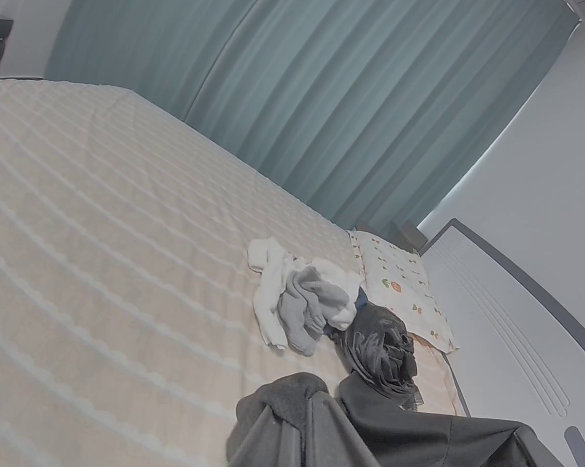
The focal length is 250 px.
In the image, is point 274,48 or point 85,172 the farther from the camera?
point 274,48

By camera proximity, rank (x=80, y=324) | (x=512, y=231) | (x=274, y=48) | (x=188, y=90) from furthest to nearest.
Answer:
(x=188, y=90)
(x=274, y=48)
(x=512, y=231)
(x=80, y=324)

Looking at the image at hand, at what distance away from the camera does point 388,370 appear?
446 millimetres

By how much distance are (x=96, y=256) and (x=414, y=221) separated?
178.7cm

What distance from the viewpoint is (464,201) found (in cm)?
132.9

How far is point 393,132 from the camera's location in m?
1.467

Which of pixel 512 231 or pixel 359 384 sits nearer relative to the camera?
pixel 359 384

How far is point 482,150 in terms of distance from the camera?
4.646 feet

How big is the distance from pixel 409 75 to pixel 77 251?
175.0cm

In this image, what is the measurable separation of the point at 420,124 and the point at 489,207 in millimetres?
677

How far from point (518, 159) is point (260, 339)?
5.085 feet

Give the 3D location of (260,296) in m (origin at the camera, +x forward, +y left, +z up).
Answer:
(0.493, 0.064, -0.126)

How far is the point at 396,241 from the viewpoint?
5.273ft

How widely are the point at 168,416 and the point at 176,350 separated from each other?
9.8cm

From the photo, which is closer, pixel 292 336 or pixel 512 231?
pixel 292 336

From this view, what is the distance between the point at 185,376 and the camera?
297 mm

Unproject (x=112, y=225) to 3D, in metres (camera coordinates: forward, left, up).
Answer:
(0.433, 0.348, 0.024)

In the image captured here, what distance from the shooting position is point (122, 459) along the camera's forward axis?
168 mm

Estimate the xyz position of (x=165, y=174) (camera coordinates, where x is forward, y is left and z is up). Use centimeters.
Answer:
(71.2, 37.7, 18.2)

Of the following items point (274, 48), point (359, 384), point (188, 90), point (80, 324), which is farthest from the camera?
point (188, 90)

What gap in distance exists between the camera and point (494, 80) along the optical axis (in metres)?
1.235

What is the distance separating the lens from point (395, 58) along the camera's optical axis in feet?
4.280

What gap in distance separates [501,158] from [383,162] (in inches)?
29.09
